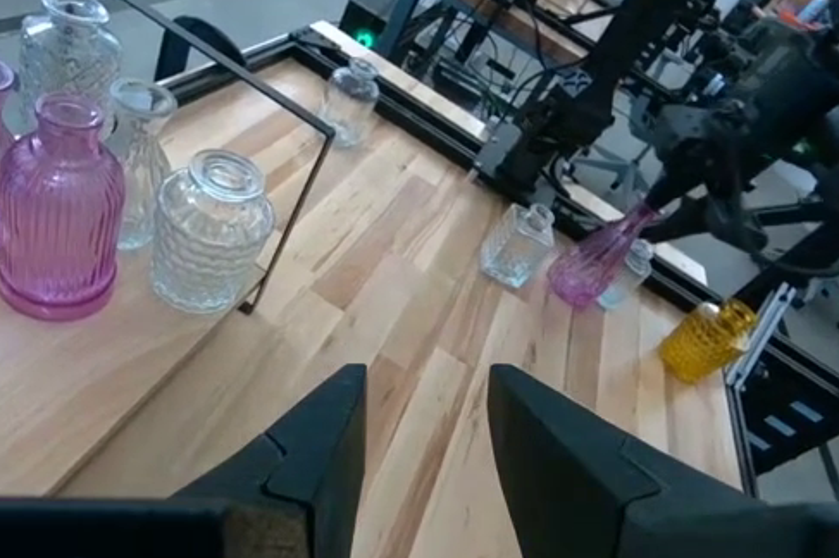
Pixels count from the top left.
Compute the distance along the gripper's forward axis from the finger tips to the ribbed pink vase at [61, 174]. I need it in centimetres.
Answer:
18.5 cm
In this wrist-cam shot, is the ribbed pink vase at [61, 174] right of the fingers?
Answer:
no
